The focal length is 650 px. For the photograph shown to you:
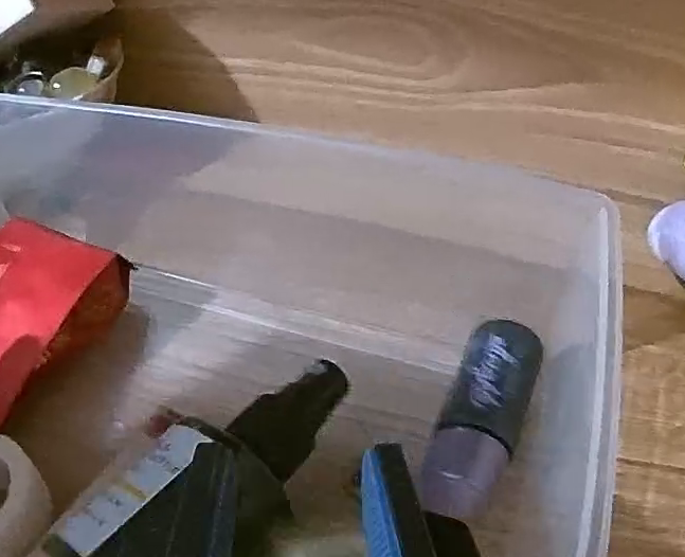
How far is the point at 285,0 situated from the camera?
29.4cm

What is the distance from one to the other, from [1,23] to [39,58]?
3.5 centimetres

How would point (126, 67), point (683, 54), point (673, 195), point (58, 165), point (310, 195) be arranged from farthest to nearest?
point (126, 67) → point (673, 195) → point (683, 54) → point (58, 165) → point (310, 195)

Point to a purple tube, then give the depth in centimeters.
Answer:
[484,424], 18.0 centimeters

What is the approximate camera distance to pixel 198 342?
23.5 centimetres

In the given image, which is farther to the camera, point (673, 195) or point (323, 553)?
point (673, 195)

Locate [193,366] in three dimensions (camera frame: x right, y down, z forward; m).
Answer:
(-0.053, 0.031, 0.227)

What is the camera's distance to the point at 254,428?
16.5 centimetres

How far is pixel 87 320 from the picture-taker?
0.219m

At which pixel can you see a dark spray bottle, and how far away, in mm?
(260, 460), 154 mm

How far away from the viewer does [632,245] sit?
28.5 centimetres

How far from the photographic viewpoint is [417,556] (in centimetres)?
8.1

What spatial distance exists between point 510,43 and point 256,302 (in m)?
0.164

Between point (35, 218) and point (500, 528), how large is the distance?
22.4 centimetres

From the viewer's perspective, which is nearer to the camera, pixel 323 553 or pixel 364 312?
pixel 323 553

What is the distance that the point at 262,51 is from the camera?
1.031ft

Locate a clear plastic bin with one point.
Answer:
[606, 344]

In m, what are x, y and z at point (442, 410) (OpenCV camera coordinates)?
(0.031, 0.040, 0.196)

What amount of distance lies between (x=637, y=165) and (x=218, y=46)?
220 mm

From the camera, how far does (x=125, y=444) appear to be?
0.201m
